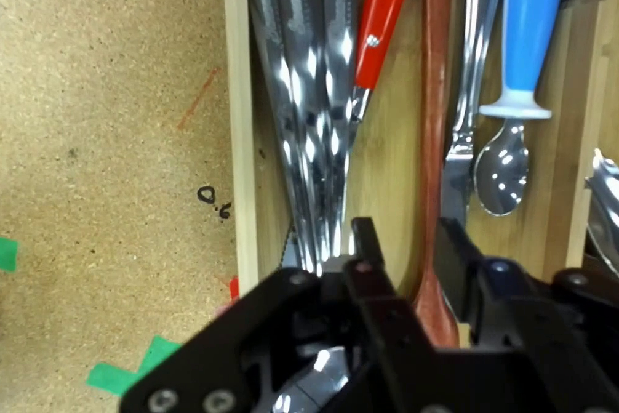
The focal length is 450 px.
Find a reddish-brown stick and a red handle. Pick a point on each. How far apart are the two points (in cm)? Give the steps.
Reddish-brown stick: pixel (432, 312), depth ≈ 21.4 cm
Red handle: pixel (386, 4), depth ≈ 18.1 cm
Gap across the image ≈ 13.5 cm
Depth gap = 21.4 - 18.1 = 3.3 cm
Straight-line distance = sqrt(gap across the image^2 + depth gap^2) = sqrt(13.5^2 + 3.3^2) = 13.9 cm
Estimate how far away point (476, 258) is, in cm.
13.7
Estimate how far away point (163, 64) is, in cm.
29.9
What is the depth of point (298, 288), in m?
0.115
